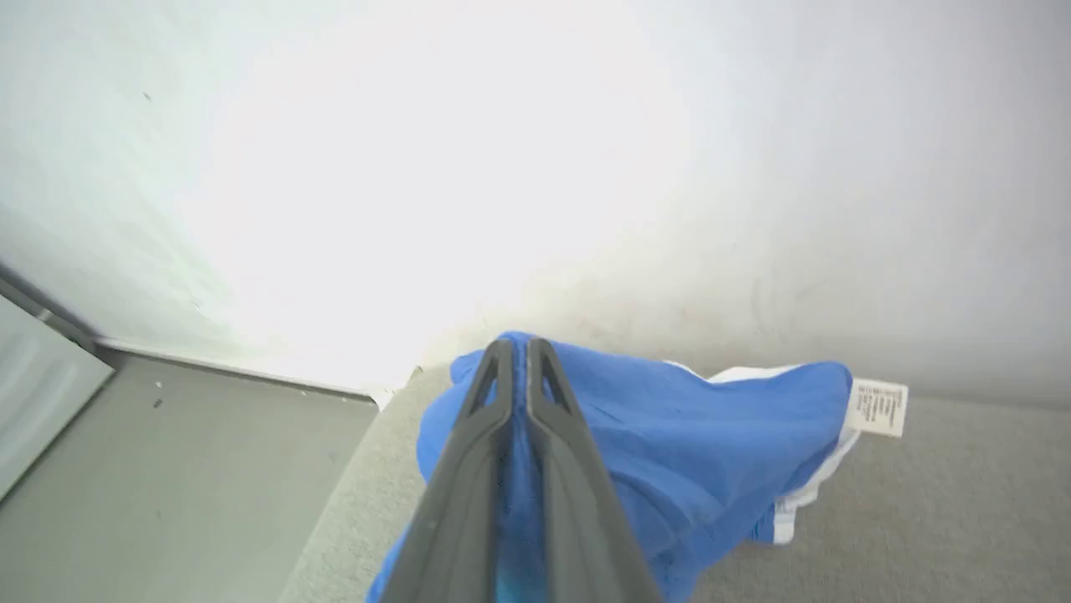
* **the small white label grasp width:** 29 mm
